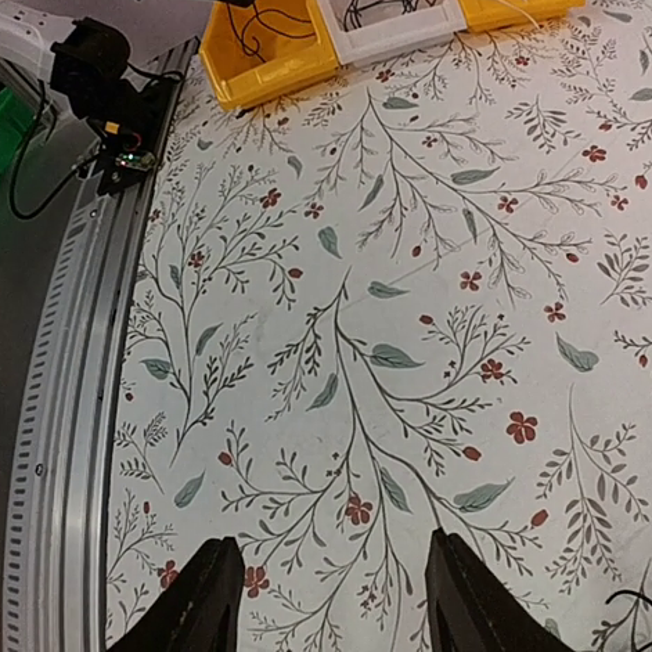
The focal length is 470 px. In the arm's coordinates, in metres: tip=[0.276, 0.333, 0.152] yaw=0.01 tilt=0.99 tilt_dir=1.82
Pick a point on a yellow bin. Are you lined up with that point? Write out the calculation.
Yellow bin: pixel (486, 14)
Where the gripper would land if it went straight down: (430, 553)
Offset right in the image ≈ 0.117 m
Offset up in the image ≈ 0.395 m
Image right, in the arm's axes = (cos(yaw), sin(yaw)) = (cos(0.01), sin(0.01)) = (1.000, 0.010)
Image up, in the arm's axes = (-sin(yaw), cos(yaw)) = (-0.010, 1.000)
Move = offset right × image right + offset up × image up = 0.117 × (1.000, 0.010) + 0.395 × (-0.010, 1.000) = (0.113, 0.396) m
Goal = tip + move = (0.276, 0.333) + (0.113, 0.396) = (0.389, 0.729) m
Length of the move = √(0.113² + 0.396²) = 0.412 m
Lined up (within 0.02 m)? 0.412 ≥ 0.02, so no
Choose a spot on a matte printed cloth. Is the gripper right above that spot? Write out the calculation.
Matte printed cloth: pixel (450, 285)
Where the gripper would land if it went straight down: (430, 553)
Offset right in the image ≈ 0.027 m
Offset up in the image ≈ 0.150 m
Image right, in the arm's axes = (cos(yaw), sin(yaw)) = (cos(0.01), sin(0.01)) = (1.000, 0.010)
Image up, in the arm's axes = (-sin(yaw), cos(yaw)) = (-0.010, 1.000)
Move = offset right × image right + offset up × image up = 0.027 × (1.000, 0.010) + 0.150 × (-0.010, 1.000) = (0.025, 0.150) m
Goal = tip + move = (0.276, 0.333) + (0.025, 0.150) = (0.301, 0.483) m
Length of the move = √(0.025² + 0.150²) = 0.152 m
Lined up (within 0.02 m)? 0.152 ≥ 0.02, so no
